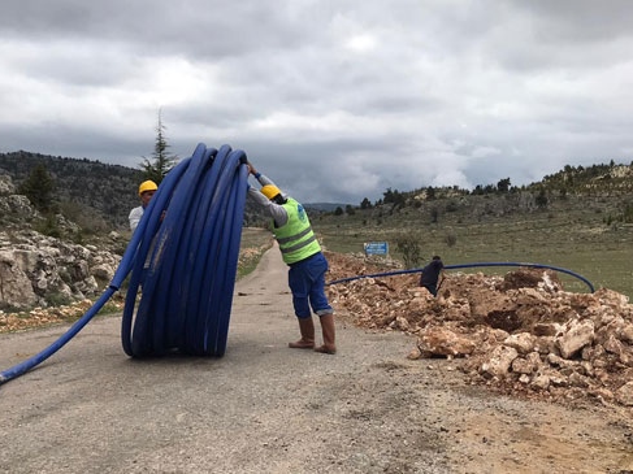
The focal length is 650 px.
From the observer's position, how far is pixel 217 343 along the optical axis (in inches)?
264

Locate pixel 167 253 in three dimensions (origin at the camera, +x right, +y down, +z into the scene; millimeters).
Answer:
(-1472, 166, 6315)

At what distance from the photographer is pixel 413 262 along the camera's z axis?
33.6m

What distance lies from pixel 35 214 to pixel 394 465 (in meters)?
34.8

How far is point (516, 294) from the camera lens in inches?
353

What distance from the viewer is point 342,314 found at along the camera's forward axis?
1084 centimetres

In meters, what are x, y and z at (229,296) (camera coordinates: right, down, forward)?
(-0.89, 0.61, 6.54)

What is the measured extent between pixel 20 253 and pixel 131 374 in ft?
44.6

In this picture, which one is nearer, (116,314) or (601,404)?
(601,404)

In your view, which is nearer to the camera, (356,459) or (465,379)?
(356,459)

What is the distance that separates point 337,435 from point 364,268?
2106 cm

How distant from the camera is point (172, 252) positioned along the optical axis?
634cm

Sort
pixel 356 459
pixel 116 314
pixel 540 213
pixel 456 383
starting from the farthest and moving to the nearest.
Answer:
pixel 540 213, pixel 116 314, pixel 456 383, pixel 356 459

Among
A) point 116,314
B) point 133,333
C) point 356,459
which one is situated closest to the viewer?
point 356,459

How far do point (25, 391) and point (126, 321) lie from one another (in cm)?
126

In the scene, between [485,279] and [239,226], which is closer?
[239,226]

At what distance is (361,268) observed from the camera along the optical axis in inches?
990

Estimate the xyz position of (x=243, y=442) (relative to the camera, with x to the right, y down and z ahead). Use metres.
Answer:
(-0.48, 1.36, 4.26)

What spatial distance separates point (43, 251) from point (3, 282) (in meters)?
3.17

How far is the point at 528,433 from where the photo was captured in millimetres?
4396

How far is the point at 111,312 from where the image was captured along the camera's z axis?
12463 millimetres

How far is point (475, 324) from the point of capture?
26.6 ft

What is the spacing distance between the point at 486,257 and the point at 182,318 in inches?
1330
